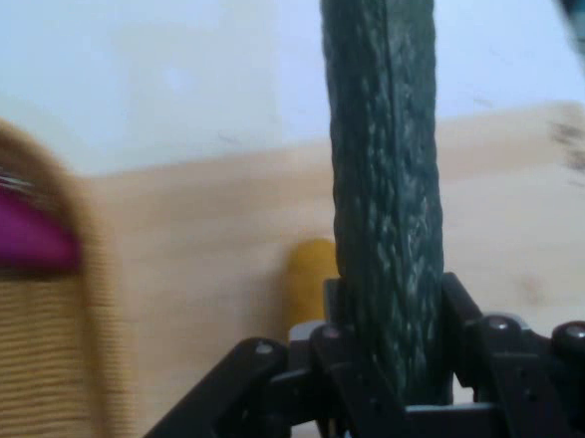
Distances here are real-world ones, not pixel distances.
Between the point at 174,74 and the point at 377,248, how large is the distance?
33.8 cm

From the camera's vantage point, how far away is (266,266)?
393 millimetres

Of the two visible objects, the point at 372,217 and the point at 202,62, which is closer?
the point at 372,217

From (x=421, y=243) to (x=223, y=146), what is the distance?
0.290m

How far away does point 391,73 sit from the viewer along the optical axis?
0.508ft

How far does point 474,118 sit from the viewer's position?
43.0 centimetres

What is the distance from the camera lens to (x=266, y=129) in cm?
43.2

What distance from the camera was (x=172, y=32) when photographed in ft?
1.530

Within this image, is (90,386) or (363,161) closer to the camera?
(363,161)

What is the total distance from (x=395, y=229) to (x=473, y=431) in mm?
57

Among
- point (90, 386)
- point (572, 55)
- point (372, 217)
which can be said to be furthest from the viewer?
point (572, 55)

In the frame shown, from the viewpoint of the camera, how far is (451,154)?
0.420 m

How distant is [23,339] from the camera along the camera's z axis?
14.66 inches

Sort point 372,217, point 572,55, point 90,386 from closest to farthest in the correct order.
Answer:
point 372,217
point 90,386
point 572,55

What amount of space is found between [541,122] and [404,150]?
0.314 meters

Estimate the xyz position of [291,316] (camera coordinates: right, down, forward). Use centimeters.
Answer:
(-0.1, 5.6, 34.6)

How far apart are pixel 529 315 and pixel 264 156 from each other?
20.0 cm

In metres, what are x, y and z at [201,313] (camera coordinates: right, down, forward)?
(-0.058, 0.060, 0.382)

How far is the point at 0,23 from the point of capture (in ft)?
1.552

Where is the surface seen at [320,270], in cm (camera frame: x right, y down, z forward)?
(1.6, 2.9, 34.0)

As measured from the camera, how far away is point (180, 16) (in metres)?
0.472

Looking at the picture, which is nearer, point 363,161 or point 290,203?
point 363,161

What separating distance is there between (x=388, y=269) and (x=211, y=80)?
0.329m
